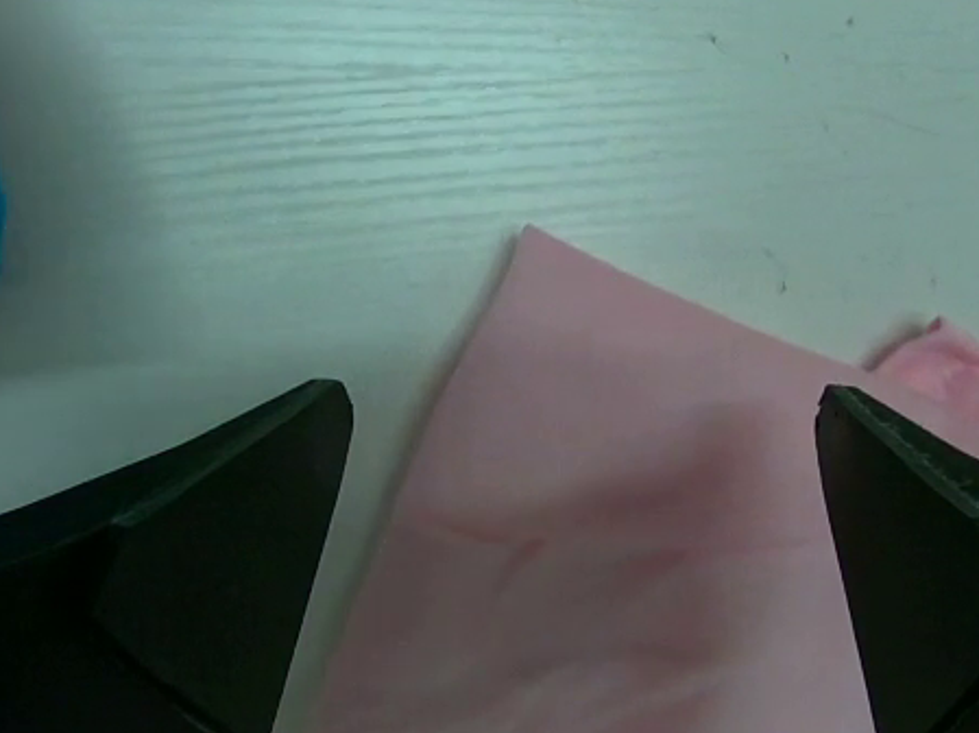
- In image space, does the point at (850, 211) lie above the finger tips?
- yes
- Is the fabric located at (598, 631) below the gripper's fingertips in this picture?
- yes
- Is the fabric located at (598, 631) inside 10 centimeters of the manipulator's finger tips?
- yes
